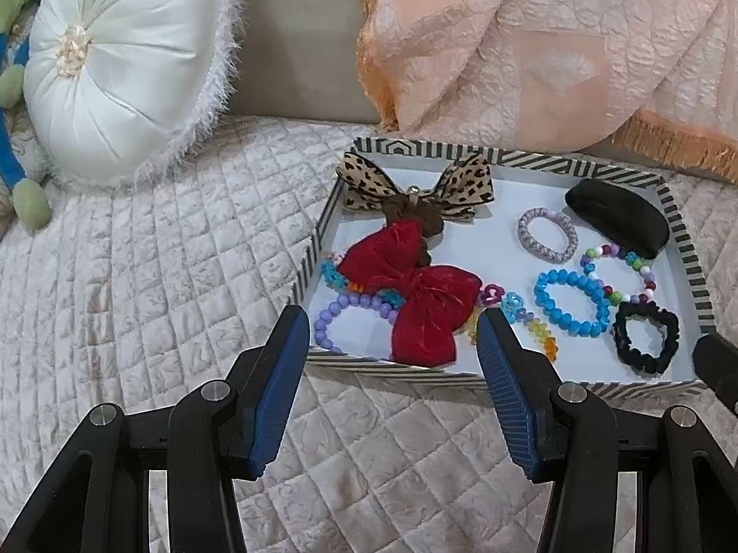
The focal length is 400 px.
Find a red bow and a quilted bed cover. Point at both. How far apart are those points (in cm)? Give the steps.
Red bow: at (440, 297), depth ≈ 27.7 cm
Quilted bed cover: at (394, 517), depth ≈ 19.5 cm
Offset in the image plane ≈ 13.2 cm
Depth offset = 27.7 − 19.5 = 8.2 cm
Distance = √(offset in the image plane² + depth offset²) = √(13.2² + 8.2²) = 15.5 cm
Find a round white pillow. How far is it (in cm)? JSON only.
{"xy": [130, 65], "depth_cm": 34.2}
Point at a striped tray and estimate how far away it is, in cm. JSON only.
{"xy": [526, 181], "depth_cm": 38.8}
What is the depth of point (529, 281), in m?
0.311
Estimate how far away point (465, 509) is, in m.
0.196
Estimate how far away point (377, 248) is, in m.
0.289
